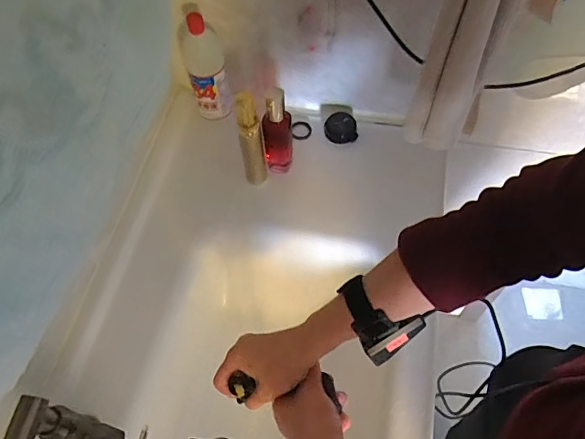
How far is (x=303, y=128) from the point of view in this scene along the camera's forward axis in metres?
0.846

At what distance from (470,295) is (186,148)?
0.574 m

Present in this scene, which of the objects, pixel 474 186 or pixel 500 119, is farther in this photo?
pixel 474 186

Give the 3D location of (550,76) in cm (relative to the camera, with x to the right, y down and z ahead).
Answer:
(33.2, -18.3, 61.6)

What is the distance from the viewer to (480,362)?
771 millimetres

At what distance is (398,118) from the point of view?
84.3 centimetres

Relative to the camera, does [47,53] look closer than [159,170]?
Yes

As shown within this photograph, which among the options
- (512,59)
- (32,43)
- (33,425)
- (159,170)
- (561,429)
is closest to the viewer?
(32,43)

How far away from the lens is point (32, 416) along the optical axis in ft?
1.479

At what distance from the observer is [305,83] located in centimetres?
82.5

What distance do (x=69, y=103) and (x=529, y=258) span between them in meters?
0.356

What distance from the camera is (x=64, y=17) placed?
31.9cm

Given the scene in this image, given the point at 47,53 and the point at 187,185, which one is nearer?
the point at 47,53

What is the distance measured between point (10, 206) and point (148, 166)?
0.532 m

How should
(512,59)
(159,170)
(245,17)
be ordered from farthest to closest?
(159,170) → (245,17) → (512,59)

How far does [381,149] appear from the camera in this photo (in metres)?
0.837

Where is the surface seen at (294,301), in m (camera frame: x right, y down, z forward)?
(0.004, 0.139, 0.777)

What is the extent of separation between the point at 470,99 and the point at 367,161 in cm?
25.5

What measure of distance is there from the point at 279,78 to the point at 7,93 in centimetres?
57.4

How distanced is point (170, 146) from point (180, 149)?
0.018 m

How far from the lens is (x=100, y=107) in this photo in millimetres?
360

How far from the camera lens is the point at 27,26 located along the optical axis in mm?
297

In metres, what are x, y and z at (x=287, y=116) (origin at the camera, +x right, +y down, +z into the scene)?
(-0.006, -0.154, 0.728)
